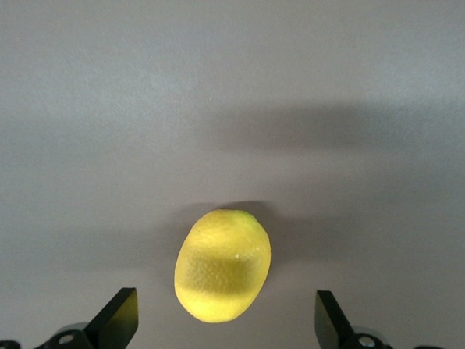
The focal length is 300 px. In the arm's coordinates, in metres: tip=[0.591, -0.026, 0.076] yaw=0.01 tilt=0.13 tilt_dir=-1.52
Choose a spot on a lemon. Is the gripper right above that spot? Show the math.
Lemon: at (223, 261)
Going straight down, the gripper lands at: (228, 285)
Gap right in the picture ≈ -0.003 m
Gap up in the picture ≈ 0.015 m
Picture right, in the arm's axes = (cos(yaw), sin(yaw)) = (cos(0.01), sin(0.01)) = (1.000, 0.010)
Picture up, in the arm's axes = (-sin(yaw), cos(yaw)) = (-0.010, 1.000)
Move = gap right × picture right + gap up × picture up = -0.003 × (1.000, 0.010) + 0.015 × (-0.010, 1.000) = (-0.003, 0.015) m
New position = tip + move = (0.591, -0.026) + (-0.003, 0.015) = (0.588, -0.011) m
Length of the move = √((-0.003)² + 0.015²) = 0.015 m
Lined up (within 0.02 m)? 0.015 < 0.02, so yes
